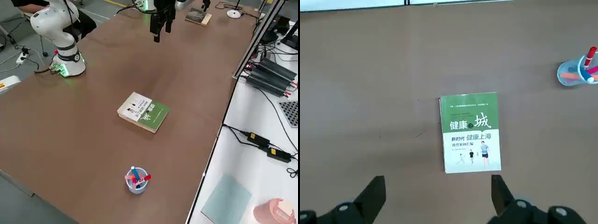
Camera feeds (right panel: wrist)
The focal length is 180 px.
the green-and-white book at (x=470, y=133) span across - 17.5cm
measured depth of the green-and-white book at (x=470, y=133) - 55.5cm
